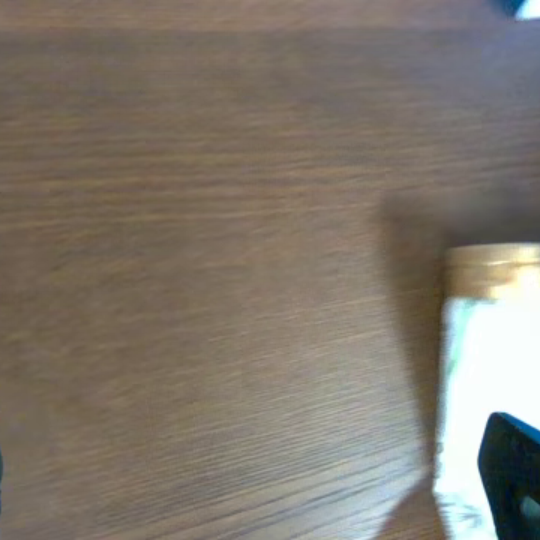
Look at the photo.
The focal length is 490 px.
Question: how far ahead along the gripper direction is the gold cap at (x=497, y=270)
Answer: ~148 mm

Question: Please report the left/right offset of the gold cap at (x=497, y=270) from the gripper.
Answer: 128 mm right

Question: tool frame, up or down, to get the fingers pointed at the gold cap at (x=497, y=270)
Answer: down

